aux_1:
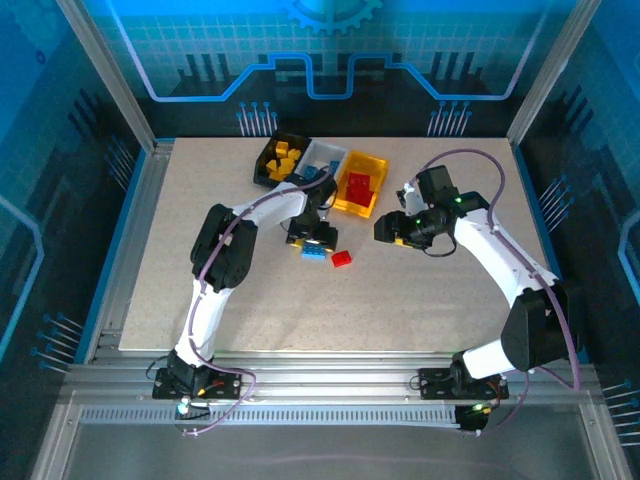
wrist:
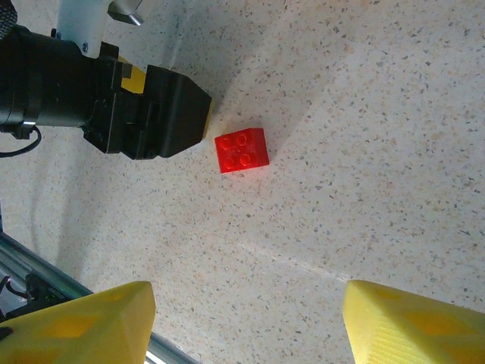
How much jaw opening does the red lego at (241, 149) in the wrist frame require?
roughly 4.2 centimeters
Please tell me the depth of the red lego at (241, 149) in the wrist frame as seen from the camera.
roughly 24.0 centimeters
